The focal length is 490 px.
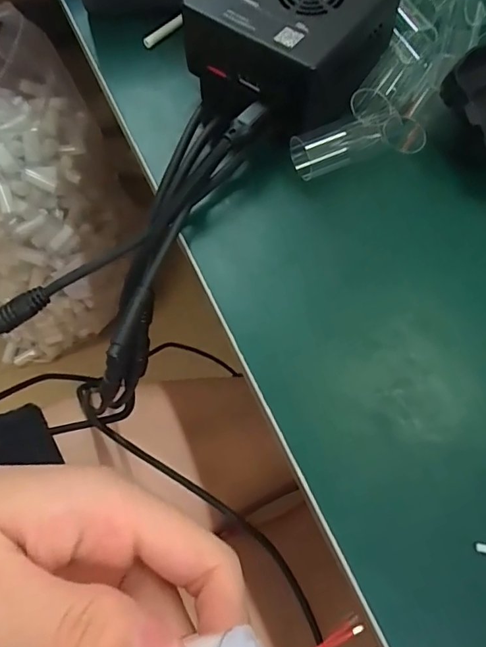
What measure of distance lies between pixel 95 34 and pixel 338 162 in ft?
0.587

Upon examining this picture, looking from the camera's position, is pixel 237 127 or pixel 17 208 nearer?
pixel 237 127

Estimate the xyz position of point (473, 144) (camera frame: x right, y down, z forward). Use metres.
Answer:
(0.108, -0.084, 0.224)

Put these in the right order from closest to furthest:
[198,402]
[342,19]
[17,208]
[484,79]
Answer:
[342,19], [484,79], [198,402], [17,208]

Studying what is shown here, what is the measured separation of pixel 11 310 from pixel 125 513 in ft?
0.378

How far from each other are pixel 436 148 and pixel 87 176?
22.88 inches

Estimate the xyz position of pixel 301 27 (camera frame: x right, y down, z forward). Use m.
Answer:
(0.025, -0.126, 0.202)

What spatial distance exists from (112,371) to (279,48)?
6.92 inches

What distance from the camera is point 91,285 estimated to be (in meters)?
0.806

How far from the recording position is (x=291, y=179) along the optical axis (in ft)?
0.765

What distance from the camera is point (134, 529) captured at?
0.467 feet

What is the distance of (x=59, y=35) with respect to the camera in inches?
31.26

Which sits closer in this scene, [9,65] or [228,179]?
[228,179]

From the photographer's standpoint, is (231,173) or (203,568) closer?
(203,568)

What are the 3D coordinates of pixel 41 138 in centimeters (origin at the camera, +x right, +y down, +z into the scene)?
(-28.0, -25.9, 67.3)

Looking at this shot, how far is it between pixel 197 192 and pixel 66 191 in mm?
547

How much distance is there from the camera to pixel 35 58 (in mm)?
694

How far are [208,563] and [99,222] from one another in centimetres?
67.8

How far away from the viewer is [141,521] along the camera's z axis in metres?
0.143

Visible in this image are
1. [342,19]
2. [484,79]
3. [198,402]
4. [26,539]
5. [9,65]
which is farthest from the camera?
[9,65]

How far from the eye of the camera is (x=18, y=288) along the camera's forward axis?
2.611 feet

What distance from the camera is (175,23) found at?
0.894ft

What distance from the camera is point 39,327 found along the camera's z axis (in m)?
0.871
